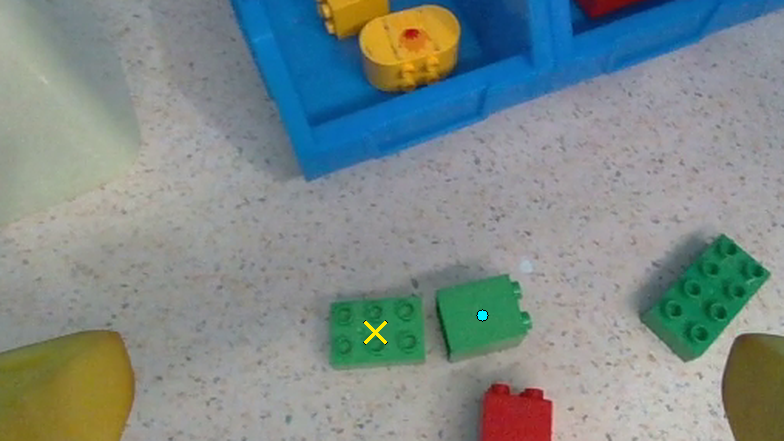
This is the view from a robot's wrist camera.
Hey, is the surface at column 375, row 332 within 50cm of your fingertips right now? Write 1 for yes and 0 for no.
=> 1
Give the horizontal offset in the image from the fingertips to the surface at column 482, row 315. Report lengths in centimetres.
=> Right by 2.9cm
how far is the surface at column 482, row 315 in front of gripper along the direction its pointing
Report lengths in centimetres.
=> 16.0cm
